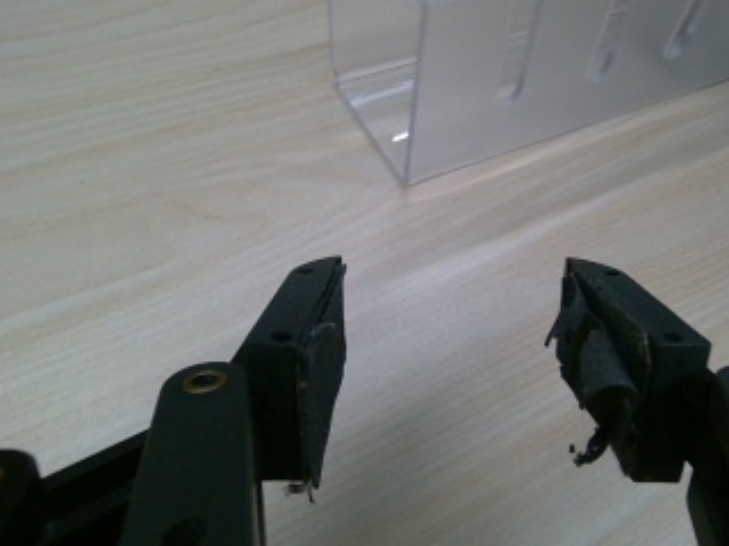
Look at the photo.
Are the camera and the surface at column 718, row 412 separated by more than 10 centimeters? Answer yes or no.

No

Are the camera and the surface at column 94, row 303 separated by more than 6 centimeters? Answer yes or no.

Yes

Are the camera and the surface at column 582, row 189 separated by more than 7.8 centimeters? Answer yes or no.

Yes

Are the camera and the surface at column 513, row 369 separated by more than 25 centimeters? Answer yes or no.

No

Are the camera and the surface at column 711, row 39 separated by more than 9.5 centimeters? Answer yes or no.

Yes

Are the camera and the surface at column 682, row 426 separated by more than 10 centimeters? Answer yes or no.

No

